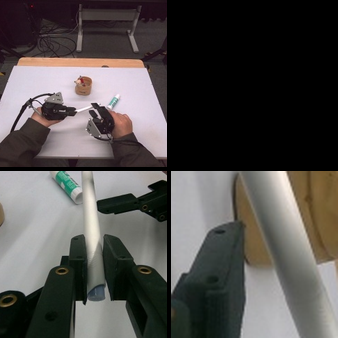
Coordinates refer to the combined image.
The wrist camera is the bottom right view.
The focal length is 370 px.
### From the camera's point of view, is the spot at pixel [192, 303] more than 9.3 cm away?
no

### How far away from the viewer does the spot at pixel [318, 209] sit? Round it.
That's 22 cm.

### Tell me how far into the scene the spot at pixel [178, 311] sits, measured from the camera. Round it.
It's roughly 7 cm from the lens.

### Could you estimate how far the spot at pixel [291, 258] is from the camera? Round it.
About 11 cm from the camera.

